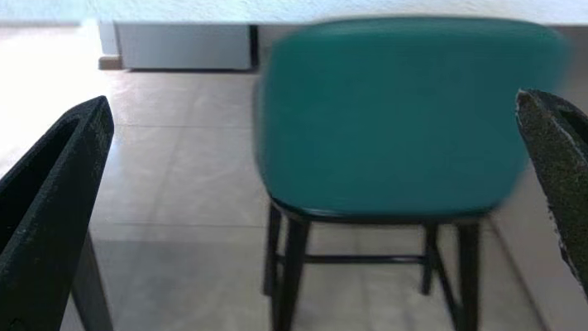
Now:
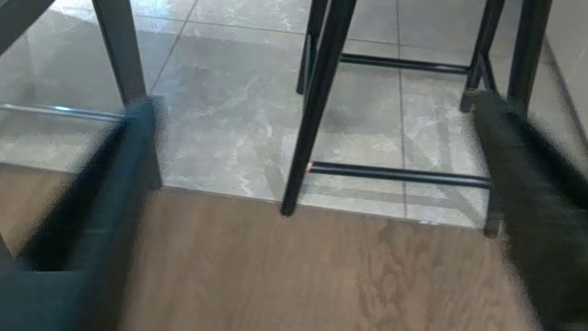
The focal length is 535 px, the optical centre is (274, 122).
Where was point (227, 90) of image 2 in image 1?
[194, 299]
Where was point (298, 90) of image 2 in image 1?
[264, 292]
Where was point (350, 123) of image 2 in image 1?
[317, 323]
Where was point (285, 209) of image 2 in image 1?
out of view
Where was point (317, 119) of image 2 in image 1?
out of view
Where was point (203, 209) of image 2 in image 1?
out of view
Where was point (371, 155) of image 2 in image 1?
out of view
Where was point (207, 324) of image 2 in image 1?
out of view
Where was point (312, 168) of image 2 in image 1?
out of view
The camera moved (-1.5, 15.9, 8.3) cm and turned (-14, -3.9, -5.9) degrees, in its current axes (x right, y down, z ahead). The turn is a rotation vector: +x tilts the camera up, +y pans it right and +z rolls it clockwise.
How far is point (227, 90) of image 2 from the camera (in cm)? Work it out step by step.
Same point in image 1: (194, 299)
Lens distortion: small
Without the rotation = (194, 299) rotated by (14, 3.9, 5.9) degrees = (224, 155)
Shift in y = 155 - 90 = 65 px
Pixels from centre = 155 - 122 = 33 px
Depth = (focal length * move down - pixels from centre * move ahead) / shift = (535 * 15.9 - 33 * 8.3) / 65 = (8506.5 - 273.9) / 65 = 8232.6 / 65 = 126.7 cm
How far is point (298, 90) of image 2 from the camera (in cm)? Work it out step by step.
Same point in image 1: (264, 292)
Lens distortion: small
Without the rotation = (264, 292) rotated by (14, 3.9, 5.9) degrees = (290, 156)
Shift in y = 156 - 90 = 66 px
Pixels from centre = 156 - 122 = 34 px
Depth = (focal length * move down - pixels from centre * move ahead) / shift = (535 * 15.9 - 34 * 8.3) / 66 = (8506.5 - 282.2) / 66 = 8224.3 / 66 = 124.6 cm
